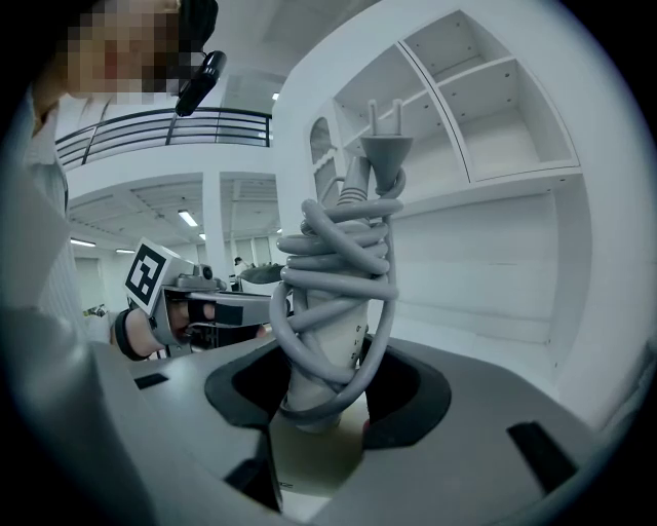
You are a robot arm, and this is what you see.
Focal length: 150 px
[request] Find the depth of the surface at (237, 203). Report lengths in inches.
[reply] 114.2
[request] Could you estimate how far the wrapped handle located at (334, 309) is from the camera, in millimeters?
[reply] 68
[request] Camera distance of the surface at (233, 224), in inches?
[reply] 118.3
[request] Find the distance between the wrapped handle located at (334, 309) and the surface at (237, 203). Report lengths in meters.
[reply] 3.661
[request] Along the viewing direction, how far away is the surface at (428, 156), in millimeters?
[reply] 503
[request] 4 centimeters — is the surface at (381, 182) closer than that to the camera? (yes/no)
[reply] no
